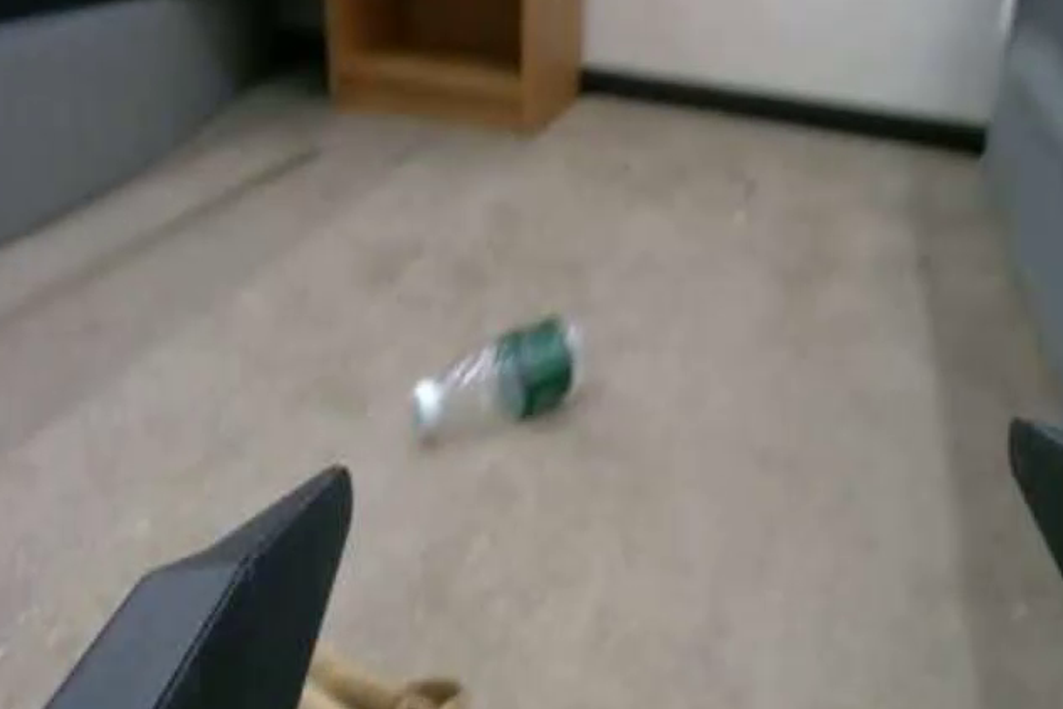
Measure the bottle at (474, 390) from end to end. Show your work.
Real span ≈ 15.8 cm
Edges: (413, 412), (581, 354)
Span in the image = √((581 - 413)² + (412 - 354)²) = 178 px
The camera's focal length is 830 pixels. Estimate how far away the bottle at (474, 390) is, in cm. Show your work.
Depth = focal length × real span / span in the image = 830 × 15.8 / 178 = 73.7 cm
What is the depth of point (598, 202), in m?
1.256
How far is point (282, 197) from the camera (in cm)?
117.9
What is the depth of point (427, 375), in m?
0.826
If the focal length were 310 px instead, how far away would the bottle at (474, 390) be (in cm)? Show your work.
Depth = focal length × real span / span in the image = 310 × 15.8 / 178 = 27.5 cm
